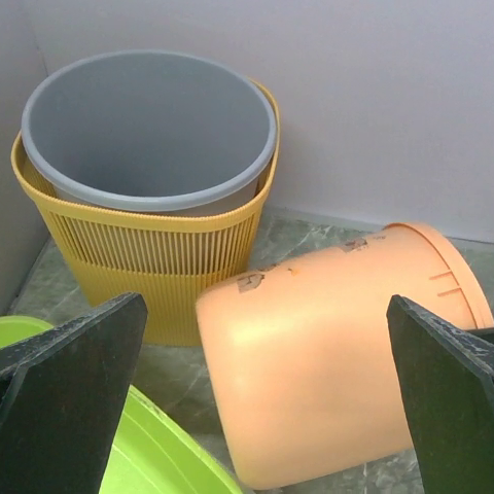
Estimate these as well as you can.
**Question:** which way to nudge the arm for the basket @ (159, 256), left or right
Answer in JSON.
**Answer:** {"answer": "left"}

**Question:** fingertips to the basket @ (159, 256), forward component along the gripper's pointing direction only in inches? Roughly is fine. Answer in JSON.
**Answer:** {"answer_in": 7}

